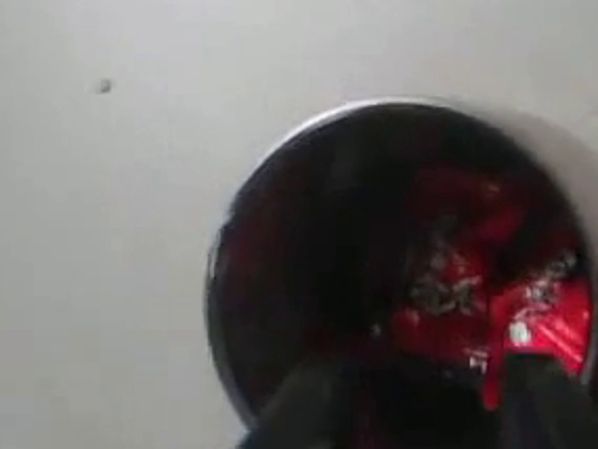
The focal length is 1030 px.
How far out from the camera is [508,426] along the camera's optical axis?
0.349 feet

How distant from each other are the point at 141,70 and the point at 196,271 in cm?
5.4

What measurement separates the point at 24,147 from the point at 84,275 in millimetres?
39

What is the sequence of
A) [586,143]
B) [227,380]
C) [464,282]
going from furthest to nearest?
[586,143] > [464,282] > [227,380]

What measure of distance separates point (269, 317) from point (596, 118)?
90 mm

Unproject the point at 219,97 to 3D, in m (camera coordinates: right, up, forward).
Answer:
(-0.020, 0.032, 0.263)

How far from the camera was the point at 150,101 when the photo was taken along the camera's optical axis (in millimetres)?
271

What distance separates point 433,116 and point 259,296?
0.143 feet

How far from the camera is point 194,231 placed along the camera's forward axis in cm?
26.6

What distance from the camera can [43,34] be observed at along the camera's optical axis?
28.5cm

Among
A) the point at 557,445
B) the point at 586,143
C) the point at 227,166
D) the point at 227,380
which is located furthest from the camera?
the point at 227,166

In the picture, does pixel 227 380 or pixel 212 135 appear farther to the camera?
pixel 212 135

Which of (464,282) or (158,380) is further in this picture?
(158,380)

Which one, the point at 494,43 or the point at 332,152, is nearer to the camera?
the point at 332,152

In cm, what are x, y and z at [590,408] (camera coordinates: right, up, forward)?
(2.8, -1.8, 10.0)

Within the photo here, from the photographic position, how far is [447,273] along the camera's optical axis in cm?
19.9

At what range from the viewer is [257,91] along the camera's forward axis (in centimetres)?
25.8

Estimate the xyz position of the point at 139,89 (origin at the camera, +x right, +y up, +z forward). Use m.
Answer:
(-0.041, 0.035, 0.273)

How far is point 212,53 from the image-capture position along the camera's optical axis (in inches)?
10.37

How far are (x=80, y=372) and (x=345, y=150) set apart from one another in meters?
0.128

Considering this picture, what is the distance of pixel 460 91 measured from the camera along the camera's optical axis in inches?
9.29

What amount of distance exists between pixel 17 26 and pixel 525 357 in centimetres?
21.3

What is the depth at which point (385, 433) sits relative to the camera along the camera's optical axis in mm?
183
